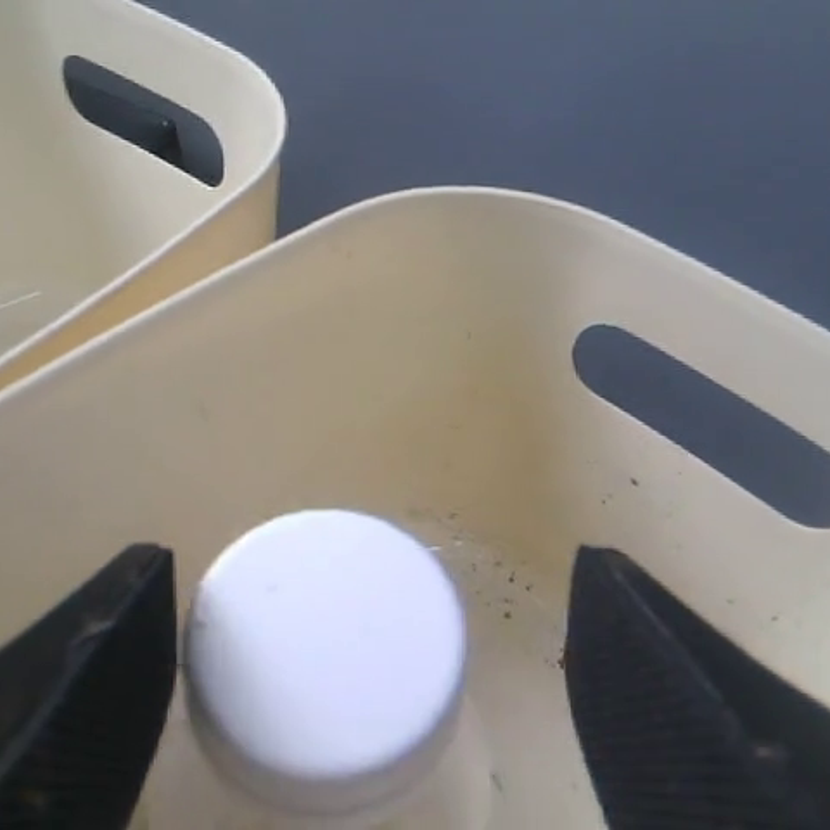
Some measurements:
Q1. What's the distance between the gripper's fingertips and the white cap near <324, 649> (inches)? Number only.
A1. 0.4

